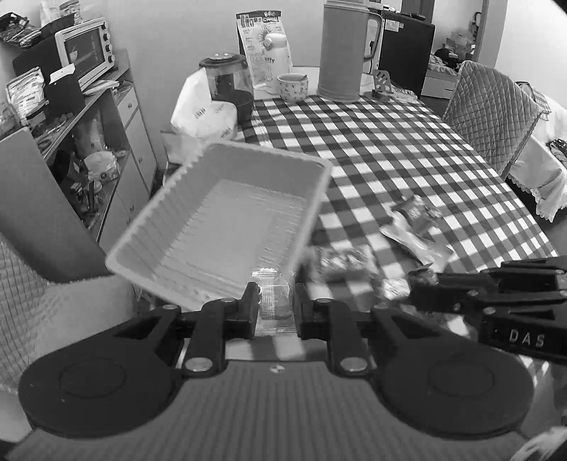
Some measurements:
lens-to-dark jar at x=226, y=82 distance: 488mm
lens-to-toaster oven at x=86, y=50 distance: 734mm
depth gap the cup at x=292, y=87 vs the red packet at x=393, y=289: 343mm
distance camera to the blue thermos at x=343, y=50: 583mm
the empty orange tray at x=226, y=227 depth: 382mm
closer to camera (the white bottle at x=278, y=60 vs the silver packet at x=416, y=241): the silver packet
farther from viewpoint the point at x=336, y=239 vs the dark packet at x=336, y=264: the point at x=336, y=239
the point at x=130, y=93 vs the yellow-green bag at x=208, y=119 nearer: the yellow-green bag at x=208, y=119
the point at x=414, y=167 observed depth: 488mm
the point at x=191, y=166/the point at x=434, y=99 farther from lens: the point at x=434, y=99
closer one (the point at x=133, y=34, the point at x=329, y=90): the point at x=329, y=90
